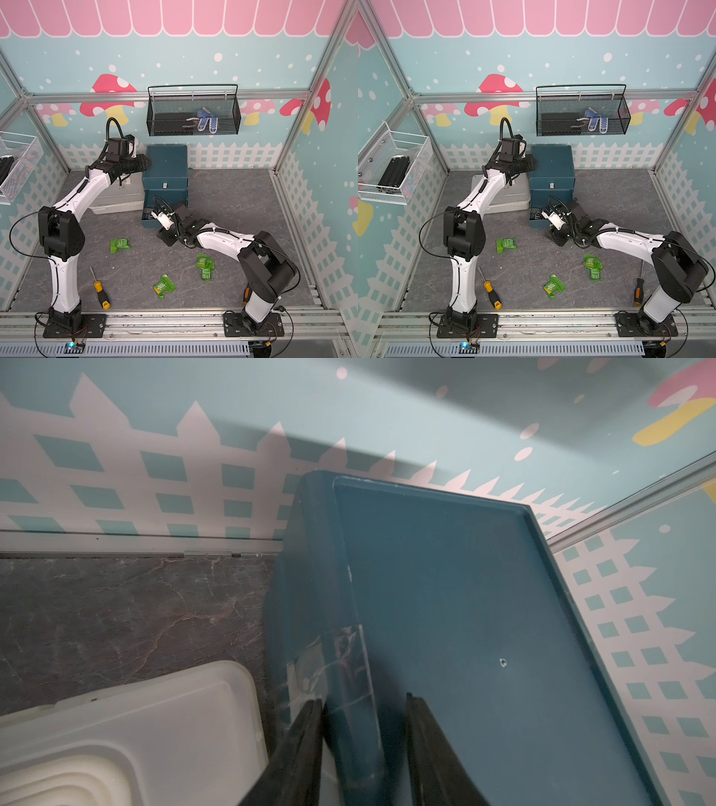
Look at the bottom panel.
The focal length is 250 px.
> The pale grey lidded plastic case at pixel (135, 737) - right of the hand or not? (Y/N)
N
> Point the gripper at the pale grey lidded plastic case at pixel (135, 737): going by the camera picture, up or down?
down
